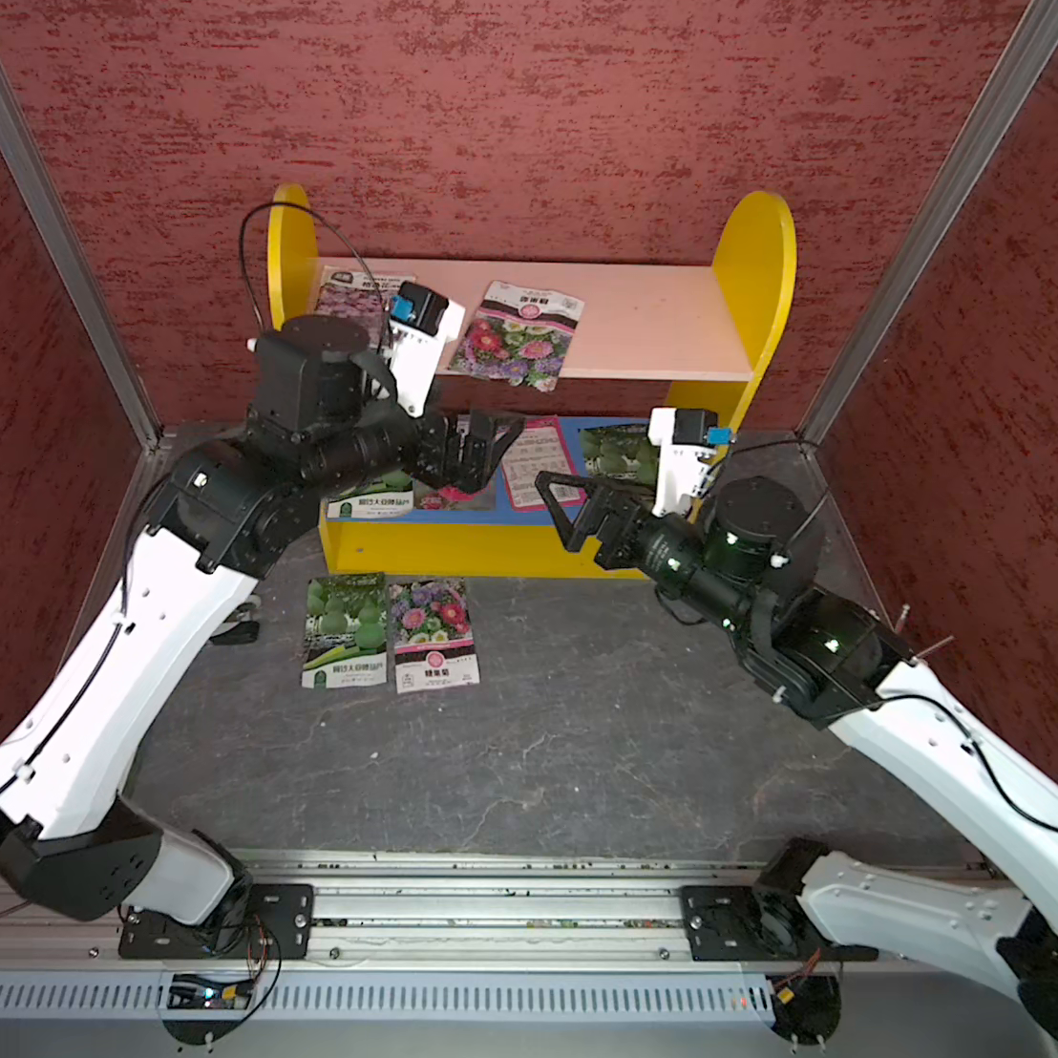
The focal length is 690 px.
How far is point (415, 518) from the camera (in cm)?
93.5
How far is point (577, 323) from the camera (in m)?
0.778
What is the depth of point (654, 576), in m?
0.567
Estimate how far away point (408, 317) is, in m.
0.502
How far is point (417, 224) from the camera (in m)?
0.961
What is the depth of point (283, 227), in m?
0.670
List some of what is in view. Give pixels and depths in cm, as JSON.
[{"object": "aster seed bag top", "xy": [433, 647], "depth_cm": 95.5}, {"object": "green gourd seed bag", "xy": [345, 645], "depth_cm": 96.5}]
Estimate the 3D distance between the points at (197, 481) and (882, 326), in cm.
107.2
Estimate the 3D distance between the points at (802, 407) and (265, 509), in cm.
110.8
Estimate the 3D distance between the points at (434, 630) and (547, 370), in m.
0.434
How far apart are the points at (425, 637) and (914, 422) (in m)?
0.777
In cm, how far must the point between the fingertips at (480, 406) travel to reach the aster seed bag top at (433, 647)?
44.8
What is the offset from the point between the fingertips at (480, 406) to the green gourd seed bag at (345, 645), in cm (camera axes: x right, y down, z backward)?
-17.4, 28.8, -34.9
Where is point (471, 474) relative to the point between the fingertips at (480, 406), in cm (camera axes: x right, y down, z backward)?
-1.1, 6.3, 8.0
